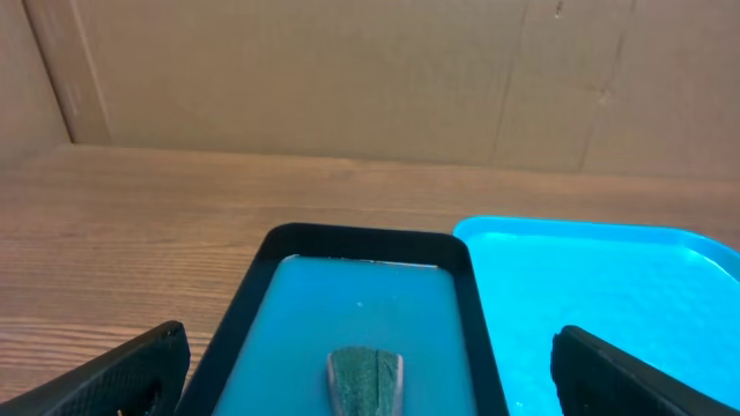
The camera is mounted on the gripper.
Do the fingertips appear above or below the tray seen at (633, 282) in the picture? below
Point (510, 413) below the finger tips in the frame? yep
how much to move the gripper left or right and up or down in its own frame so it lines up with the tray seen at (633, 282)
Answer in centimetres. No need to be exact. 26cm right and 16cm down
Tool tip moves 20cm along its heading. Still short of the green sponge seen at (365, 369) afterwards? nope
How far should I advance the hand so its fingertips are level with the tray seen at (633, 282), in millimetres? 229mm
